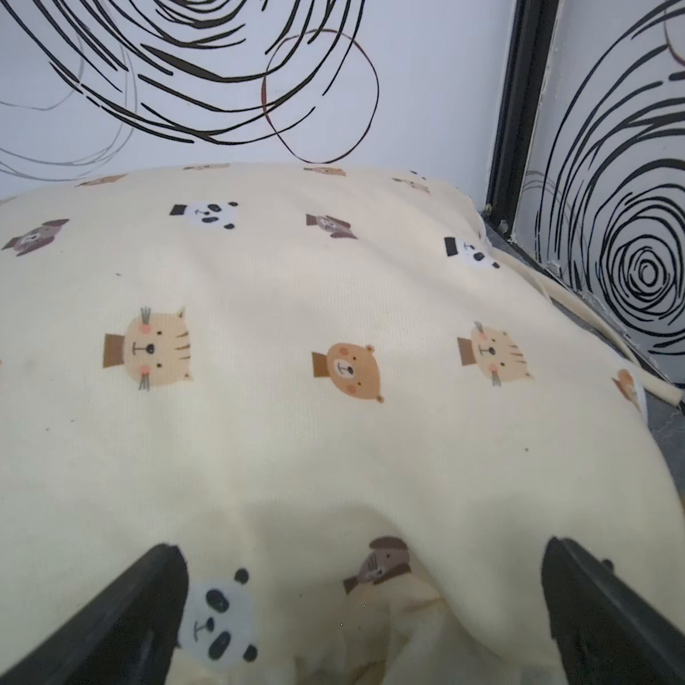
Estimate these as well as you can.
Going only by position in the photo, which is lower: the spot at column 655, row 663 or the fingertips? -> the spot at column 655, row 663
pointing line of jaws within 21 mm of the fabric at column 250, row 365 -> no
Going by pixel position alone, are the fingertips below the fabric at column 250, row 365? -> yes
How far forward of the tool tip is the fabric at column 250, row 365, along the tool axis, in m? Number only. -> 0.069
